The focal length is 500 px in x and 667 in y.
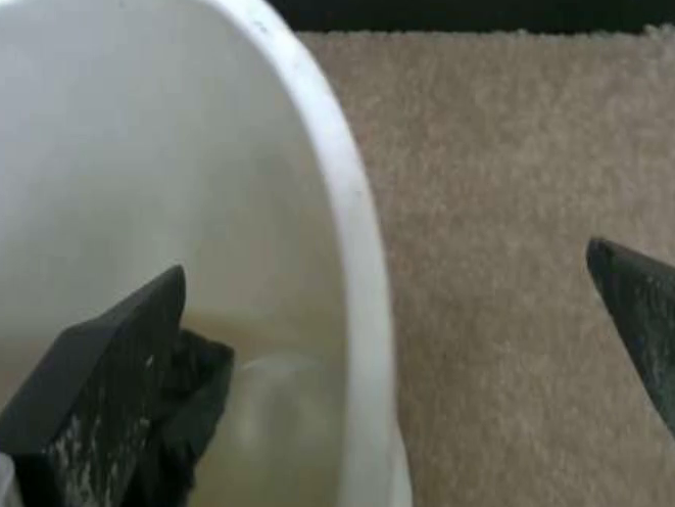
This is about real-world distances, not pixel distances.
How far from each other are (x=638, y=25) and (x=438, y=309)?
25.9 cm

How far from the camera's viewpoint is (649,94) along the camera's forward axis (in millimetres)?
392

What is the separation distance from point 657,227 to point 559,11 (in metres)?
0.167

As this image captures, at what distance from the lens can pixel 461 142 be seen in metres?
0.419

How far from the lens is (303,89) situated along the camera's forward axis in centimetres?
14.4

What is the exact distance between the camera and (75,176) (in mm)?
250

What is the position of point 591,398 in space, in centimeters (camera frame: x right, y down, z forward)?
(17.3, 7.4, 33.5)

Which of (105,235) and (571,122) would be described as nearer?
(105,235)

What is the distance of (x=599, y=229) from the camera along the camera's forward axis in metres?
0.367

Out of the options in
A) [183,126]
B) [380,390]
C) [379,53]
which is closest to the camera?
[380,390]

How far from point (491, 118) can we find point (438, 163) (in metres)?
0.056

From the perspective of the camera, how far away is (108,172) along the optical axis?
254mm

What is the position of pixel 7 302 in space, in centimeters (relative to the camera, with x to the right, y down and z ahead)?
(-17.2, 1.9, 26.1)

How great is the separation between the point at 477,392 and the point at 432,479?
5.6 centimetres

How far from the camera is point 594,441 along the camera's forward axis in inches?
12.88

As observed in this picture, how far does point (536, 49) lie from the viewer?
433 millimetres

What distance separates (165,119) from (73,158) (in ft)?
0.177

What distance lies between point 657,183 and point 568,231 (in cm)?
7.3

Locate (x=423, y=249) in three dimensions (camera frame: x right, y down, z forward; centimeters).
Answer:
(6.9, -0.2, 39.7)

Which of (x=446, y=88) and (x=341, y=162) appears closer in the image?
(x=341, y=162)

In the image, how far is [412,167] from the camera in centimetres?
42.2

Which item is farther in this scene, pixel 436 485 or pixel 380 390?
pixel 436 485

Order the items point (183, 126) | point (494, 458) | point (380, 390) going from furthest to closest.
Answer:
point (494, 458) → point (183, 126) → point (380, 390)
